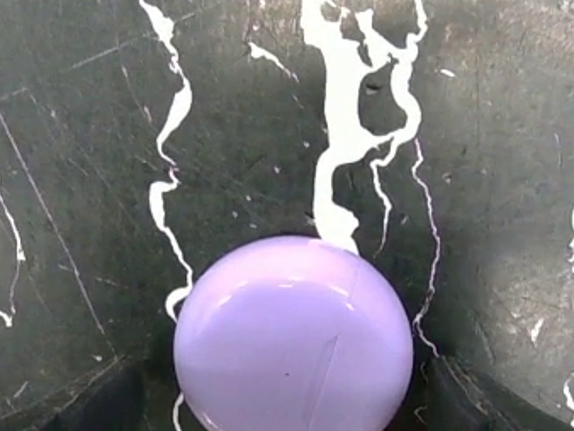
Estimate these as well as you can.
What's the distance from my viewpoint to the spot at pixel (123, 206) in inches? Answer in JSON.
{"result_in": 5.8}
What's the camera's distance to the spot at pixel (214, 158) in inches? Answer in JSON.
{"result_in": 5.7}
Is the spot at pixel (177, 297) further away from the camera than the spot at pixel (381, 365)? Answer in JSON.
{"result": true}
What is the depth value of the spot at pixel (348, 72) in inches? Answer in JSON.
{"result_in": 5.4}
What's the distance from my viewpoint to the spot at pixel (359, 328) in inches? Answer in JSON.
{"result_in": 5.0}
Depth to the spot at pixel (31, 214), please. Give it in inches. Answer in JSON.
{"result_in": 5.9}
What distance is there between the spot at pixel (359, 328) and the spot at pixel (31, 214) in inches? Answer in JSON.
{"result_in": 3.0}
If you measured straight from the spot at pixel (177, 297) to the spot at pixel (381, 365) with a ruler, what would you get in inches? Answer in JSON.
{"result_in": 2.0}
